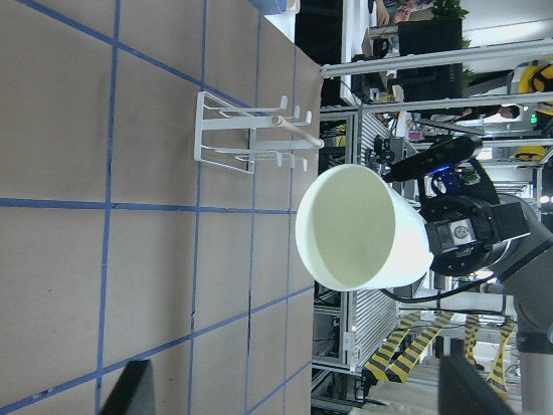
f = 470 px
Q1. How far is the IKEA cup at (342, 258) from where the picture was taken?
Options: 107 mm | 372 mm | 694 mm | 199 mm
A1. 372 mm

Q2. Based on this wrist cam shot, is the IKEA cup at (342, 258) left of where the TCP is now?
Options: No | Yes
A2. No

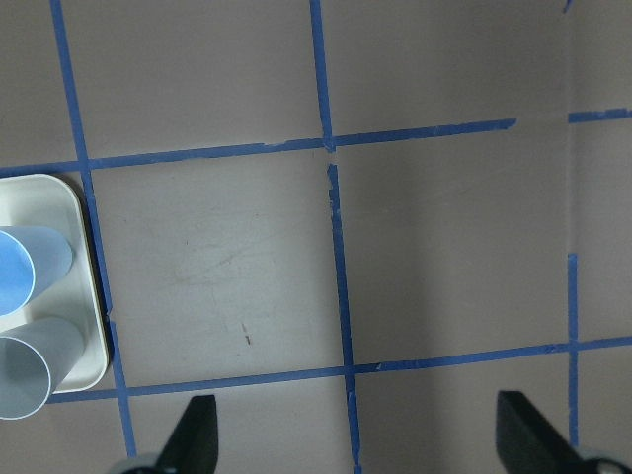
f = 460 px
Q3. How far is the IKEA cup at (40, 351) from where the picture was taken?
Options: 714 mm | 392 mm
A3. 392 mm

Q4. Based on this wrist cam shot, is the IKEA cup at (40, 351) left of where the TCP is now?
Options: Yes | No
A4. Yes

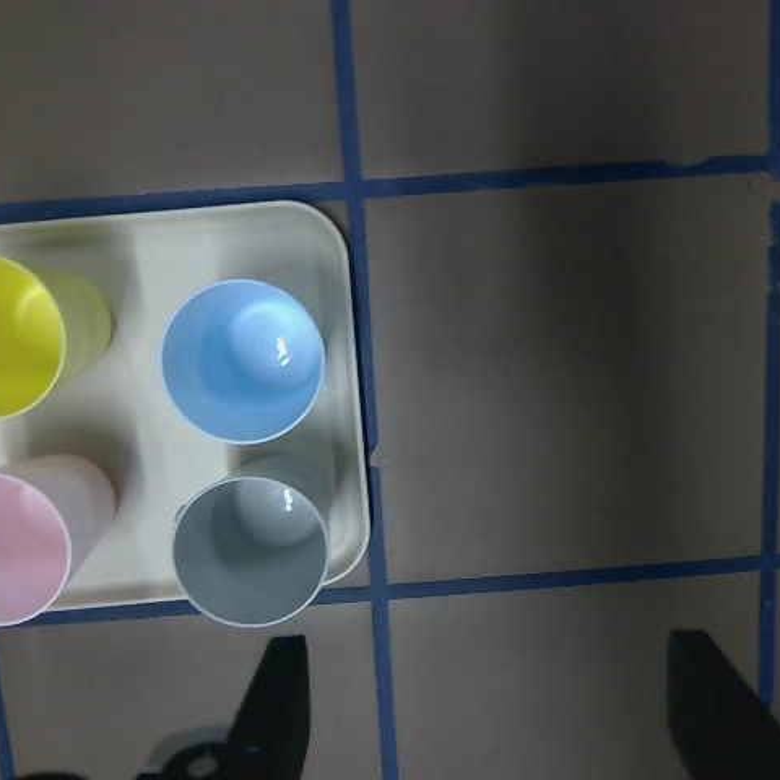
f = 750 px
Q5. How far is the IKEA cup at (2, 537) from where the picture was taken?
Options: 898 mm | 412 mm
A5. 412 mm

Q6. Based on this wrist cam shot, is the IKEA cup at (2, 537) left of where the TCP is now?
Options: Yes | No
A6. Yes

